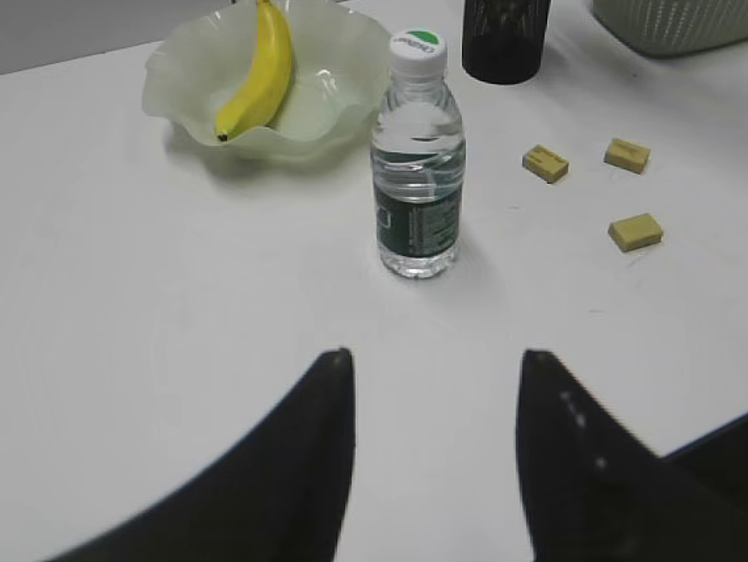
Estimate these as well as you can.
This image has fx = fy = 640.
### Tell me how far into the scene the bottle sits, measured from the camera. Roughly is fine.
38 cm.

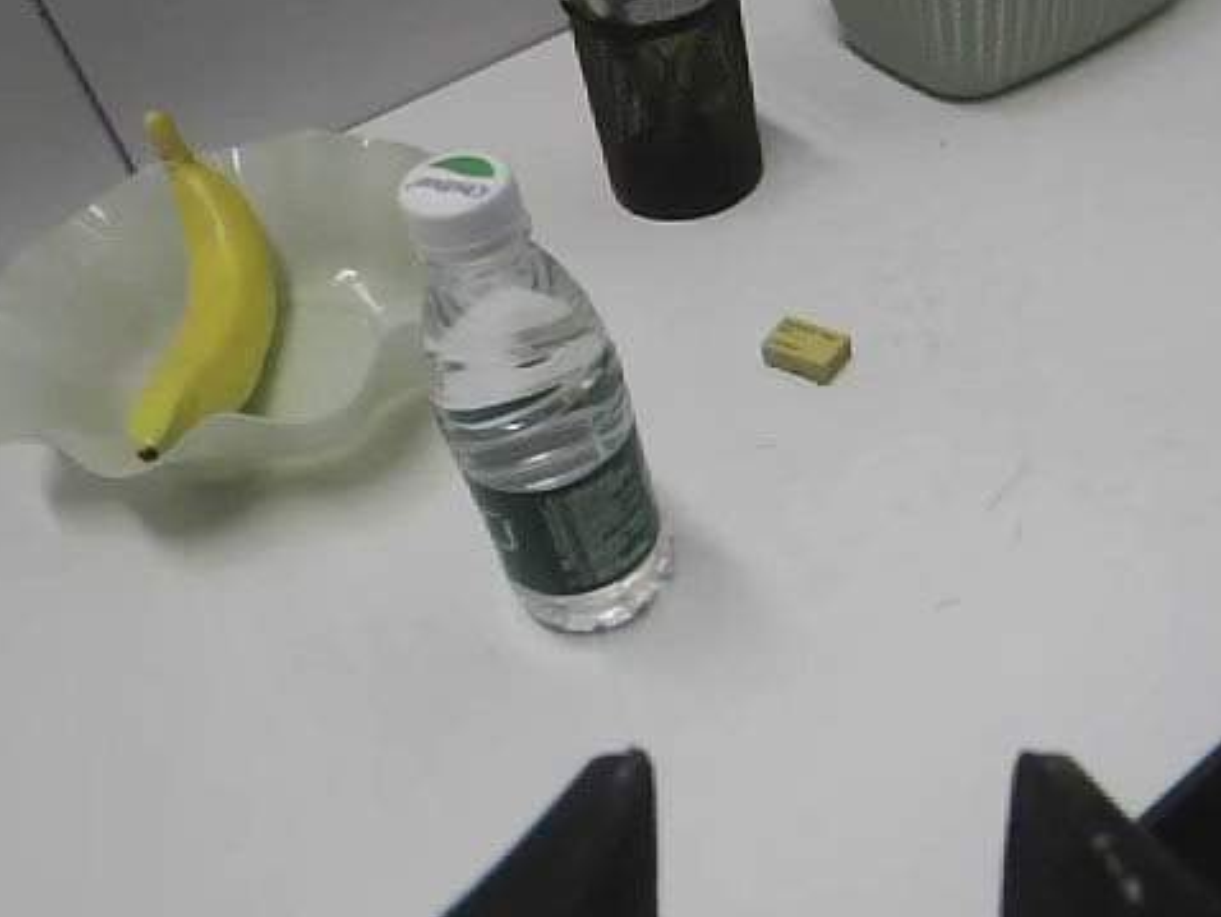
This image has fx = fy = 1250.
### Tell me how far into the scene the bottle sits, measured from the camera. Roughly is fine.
37 cm.

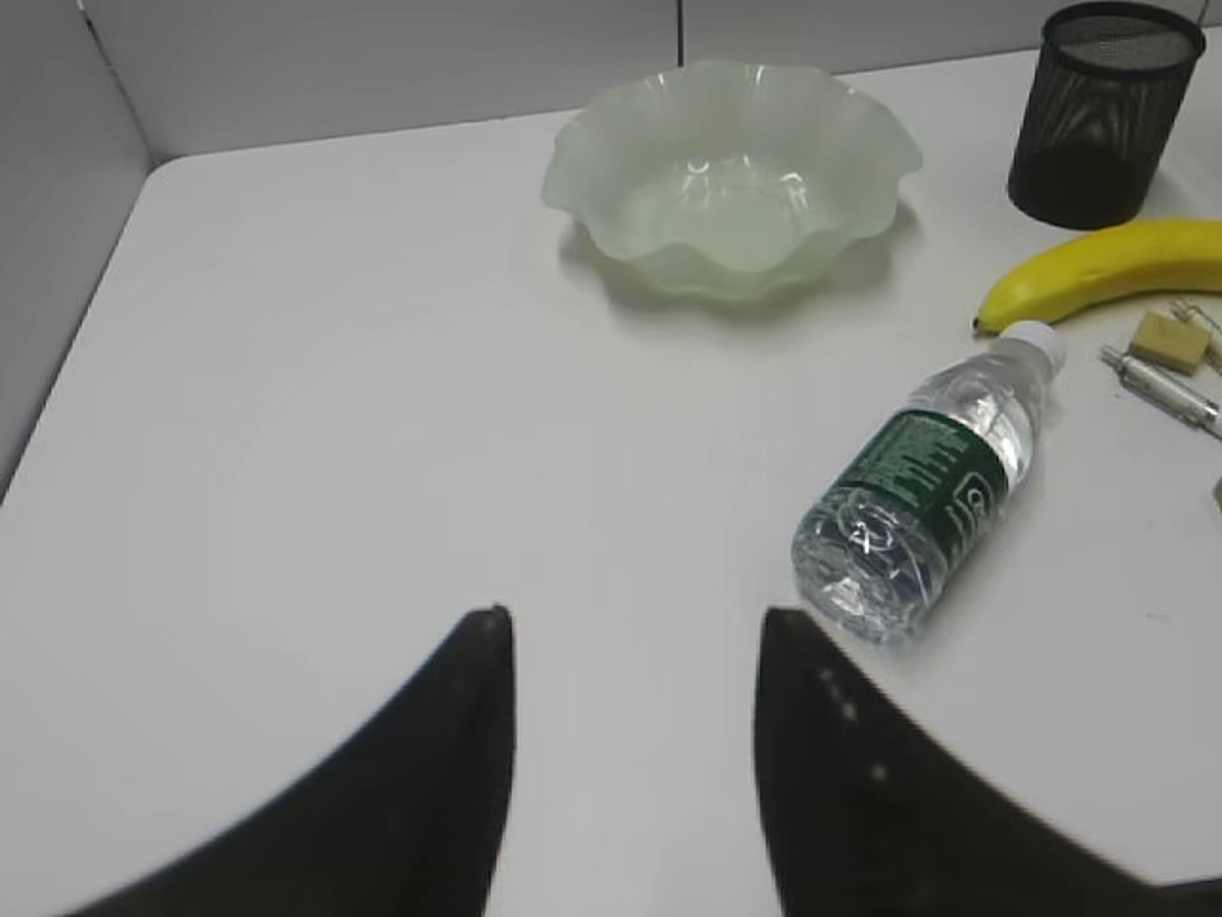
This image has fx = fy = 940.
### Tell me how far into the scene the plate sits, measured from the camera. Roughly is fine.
62 cm.

